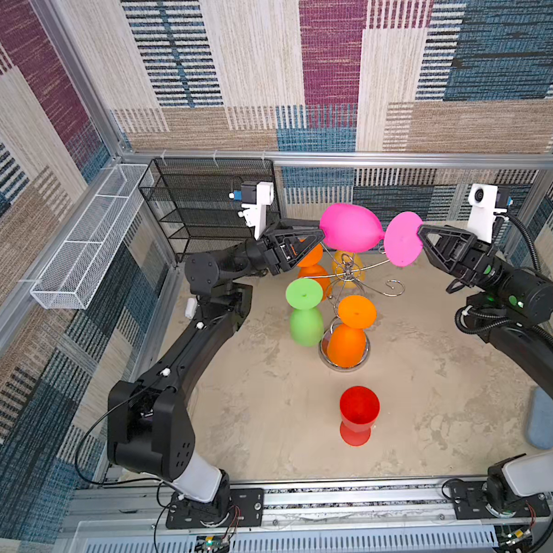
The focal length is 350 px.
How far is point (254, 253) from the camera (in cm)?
58.0
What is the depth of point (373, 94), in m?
0.86
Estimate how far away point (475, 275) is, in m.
0.50
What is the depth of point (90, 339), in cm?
83.7
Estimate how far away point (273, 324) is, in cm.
105.3
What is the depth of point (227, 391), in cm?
91.7
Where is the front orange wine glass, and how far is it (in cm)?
(346, 346), 73.0 cm
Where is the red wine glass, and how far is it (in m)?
(360, 406), 0.808 m
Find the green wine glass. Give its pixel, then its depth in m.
(306, 327), 0.775 m
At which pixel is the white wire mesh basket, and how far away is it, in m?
(73, 275), 0.720 m
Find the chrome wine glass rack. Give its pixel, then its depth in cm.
(346, 368), 96.5 cm
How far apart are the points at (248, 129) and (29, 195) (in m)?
0.50
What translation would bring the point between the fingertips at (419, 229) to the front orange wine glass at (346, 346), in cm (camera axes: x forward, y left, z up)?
23.1, 9.1, -20.7
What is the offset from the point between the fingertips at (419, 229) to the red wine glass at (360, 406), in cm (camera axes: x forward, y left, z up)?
30.8, 5.6, -35.8
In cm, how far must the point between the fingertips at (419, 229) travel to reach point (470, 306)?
18.7
